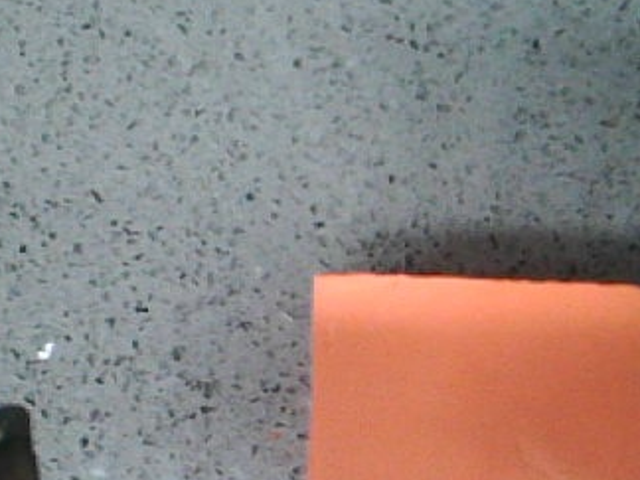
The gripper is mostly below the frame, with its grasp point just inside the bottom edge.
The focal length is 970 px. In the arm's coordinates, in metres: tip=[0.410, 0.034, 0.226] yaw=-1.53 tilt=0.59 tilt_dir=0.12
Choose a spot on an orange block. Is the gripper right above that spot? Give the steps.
Orange block: at (479, 441)
Going straight down, the gripper lands at: (391, 461)
Error right in the picture ~ 0.015 m
Error up in the picture ~ 0.003 m
Picture right, in the arm's axes = (cos(yaw), sin(yaw)) = (cos(-1.53), sin(-1.53)) = (0.041, -0.999)
Picture up, in the arm's axes = (-sin(yaw), cos(yaw)) = (0.999, 0.041)
Move = error right * picture right + error up * picture up = 0.015 * (0.041, -0.999) + 0.003 * (0.999, 0.041) = (0.004, -0.015) m
Target = tip + move = (0.410, 0.034) + (0.004, -0.015) = (0.414, 0.019) m
Distance to move = sqrt(0.004**2 + (-0.015)**2) = 0.016 m
Lined up (within 0.02 m)? 0.016 < 0.02, so yes
